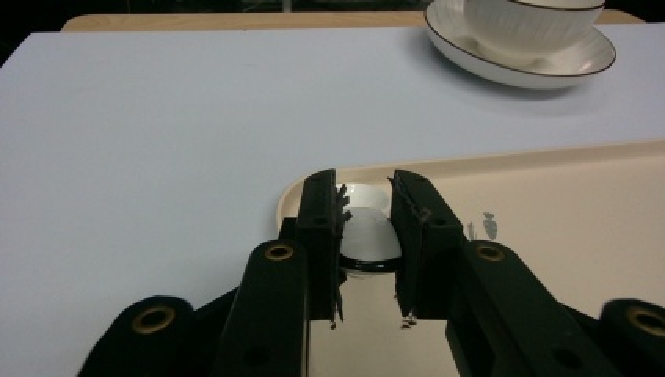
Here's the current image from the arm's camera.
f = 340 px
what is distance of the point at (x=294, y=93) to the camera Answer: That's 11.3 in.
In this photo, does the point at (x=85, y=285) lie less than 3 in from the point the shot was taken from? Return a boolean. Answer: False
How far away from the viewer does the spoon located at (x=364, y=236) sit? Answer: I'd estimate 3.8 in.
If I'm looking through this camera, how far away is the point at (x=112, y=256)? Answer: It's about 7.0 in away.
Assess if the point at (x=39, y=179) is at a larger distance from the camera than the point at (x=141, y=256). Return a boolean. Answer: True
